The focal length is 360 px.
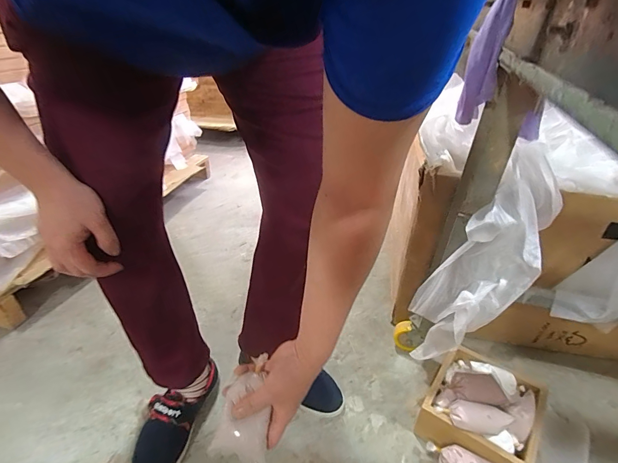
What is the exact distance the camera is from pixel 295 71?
0.450 metres

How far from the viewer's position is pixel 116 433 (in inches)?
27.08

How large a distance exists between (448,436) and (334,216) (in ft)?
1.676

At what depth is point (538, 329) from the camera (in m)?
0.830

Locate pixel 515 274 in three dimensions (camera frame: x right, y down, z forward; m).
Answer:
(0.334, 0.069, 0.574)

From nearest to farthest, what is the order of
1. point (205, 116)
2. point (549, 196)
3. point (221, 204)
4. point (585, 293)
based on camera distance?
point (549, 196) < point (585, 293) < point (221, 204) < point (205, 116)

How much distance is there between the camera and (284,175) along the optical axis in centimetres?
49.7

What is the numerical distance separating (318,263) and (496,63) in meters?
0.417

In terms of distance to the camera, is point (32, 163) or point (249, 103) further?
point (249, 103)

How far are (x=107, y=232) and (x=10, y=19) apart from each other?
0.861 feet

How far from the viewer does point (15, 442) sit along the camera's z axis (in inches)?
26.47

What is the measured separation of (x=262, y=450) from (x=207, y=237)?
90.1 cm

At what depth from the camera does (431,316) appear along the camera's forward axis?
67.2cm

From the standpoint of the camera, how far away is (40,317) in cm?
93.8

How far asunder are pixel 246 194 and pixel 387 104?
1.469 m

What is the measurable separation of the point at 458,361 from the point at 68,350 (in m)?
0.888

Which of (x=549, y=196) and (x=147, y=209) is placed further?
(x=549, y=196)

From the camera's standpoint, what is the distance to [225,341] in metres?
0.875

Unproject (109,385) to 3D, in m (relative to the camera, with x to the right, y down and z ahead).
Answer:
(-0.435, 0.337, 0.777)

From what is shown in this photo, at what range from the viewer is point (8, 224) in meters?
0.867

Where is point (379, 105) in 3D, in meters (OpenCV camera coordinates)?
(0.045, -0.079, 0.224)

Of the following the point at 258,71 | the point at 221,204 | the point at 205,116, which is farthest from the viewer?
the point at 205,116

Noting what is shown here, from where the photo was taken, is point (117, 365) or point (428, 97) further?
point (117, 365)
